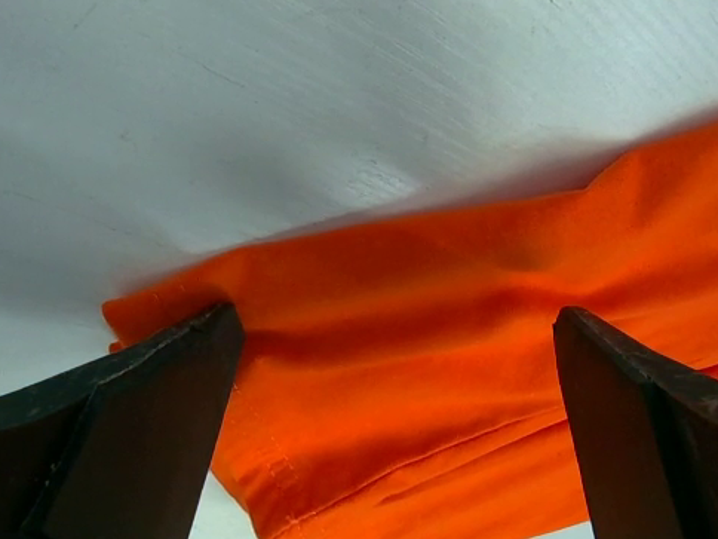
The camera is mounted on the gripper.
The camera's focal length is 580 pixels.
Q: Estimate the camera's range to the orange cloth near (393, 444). Answer in mm.
A: 196
